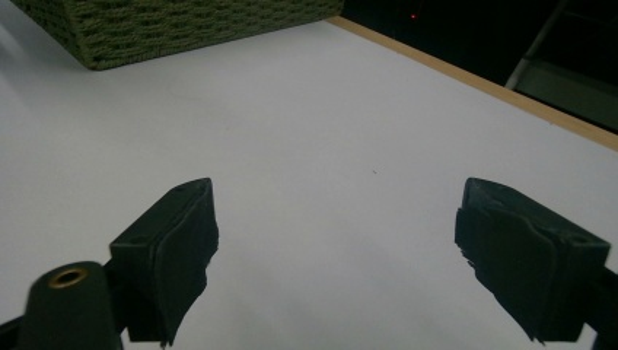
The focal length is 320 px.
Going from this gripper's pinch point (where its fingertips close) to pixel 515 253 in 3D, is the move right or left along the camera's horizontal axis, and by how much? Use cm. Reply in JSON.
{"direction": "right", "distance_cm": 3.9}

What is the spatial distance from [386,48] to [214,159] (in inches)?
12.60

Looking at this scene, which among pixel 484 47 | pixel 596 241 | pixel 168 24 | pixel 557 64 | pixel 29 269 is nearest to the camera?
pixel 596 241

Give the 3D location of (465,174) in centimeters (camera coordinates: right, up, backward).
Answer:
(12.9, 0.0, -25.9)

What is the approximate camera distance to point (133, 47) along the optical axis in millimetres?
304

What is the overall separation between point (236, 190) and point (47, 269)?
10.5cm

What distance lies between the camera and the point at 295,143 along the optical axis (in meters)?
0.256

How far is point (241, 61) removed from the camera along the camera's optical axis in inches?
13.63

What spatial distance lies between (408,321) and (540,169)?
207mm

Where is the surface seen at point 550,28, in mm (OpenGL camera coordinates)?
(986, 597, -1283)

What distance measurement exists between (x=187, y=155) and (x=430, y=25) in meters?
1.772

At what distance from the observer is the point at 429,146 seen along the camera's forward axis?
28.0cm

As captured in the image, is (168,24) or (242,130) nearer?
(242,130)

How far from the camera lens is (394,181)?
0.240 m

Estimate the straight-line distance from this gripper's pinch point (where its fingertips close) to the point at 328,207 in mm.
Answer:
101

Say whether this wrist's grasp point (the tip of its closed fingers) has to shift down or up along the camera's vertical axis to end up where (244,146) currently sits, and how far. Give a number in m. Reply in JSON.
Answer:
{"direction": "up", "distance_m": 0.028}

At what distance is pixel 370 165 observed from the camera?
0.250 meters

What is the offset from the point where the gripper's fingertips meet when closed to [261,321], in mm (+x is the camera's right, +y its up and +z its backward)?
(-31, -64, -40)

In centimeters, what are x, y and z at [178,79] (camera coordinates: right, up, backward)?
(-12.4, 9.1, -30.3)

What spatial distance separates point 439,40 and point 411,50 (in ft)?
4.438

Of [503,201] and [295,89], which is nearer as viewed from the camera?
[503,201]

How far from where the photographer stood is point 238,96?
0.295 meters

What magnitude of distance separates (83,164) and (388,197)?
0.208m

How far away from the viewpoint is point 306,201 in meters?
0.212

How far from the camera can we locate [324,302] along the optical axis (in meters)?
0.164

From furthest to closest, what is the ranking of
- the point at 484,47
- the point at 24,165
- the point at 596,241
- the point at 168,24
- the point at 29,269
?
the point at 484,47 → the point at 168,24 → the point at 24,165 → the point at 29,269 → the point at 596,241
